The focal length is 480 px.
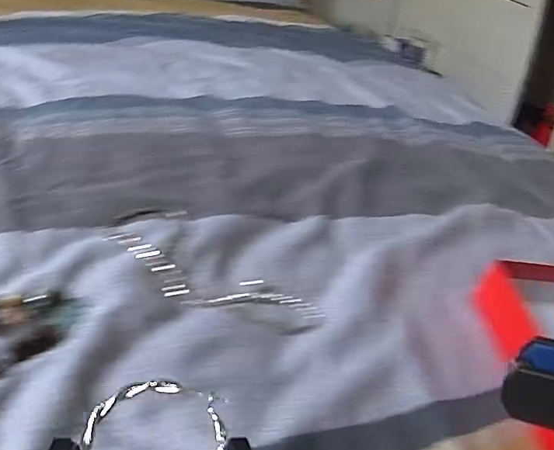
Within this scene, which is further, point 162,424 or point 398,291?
point 398,291

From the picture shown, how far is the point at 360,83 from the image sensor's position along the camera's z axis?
31.37 inches

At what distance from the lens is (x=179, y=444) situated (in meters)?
0.184

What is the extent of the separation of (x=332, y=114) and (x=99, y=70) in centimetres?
31.3

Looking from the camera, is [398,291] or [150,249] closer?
[150,249]

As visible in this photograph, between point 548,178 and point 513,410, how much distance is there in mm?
633

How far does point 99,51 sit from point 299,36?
0.545m

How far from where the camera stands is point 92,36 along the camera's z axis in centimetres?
79.5

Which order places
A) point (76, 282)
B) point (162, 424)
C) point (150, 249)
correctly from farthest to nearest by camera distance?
point (150, 249) > point (76, 282) > point (162, 424)

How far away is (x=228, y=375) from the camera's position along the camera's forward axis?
0.225 metres

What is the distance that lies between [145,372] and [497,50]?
1.800 metres

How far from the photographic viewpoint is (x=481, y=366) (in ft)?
0.938

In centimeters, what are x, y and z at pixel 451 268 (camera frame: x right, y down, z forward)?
(14.2, 2.8, 36.8)

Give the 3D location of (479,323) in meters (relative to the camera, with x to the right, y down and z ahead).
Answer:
(0.151, 0.062, 0.324)

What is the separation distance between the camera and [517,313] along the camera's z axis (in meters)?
0.292

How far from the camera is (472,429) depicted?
9.42 inches

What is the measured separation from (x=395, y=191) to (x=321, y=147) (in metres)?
0.092

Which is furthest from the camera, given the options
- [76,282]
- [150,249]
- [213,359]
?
[150,249]

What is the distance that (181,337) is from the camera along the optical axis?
238 mm

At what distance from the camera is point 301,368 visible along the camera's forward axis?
0.797ft

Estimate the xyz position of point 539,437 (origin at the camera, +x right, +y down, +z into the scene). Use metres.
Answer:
(0.174, 0.117, 0.247)

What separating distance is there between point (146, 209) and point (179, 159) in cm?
9.1

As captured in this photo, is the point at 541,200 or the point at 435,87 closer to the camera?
the point at 541,200
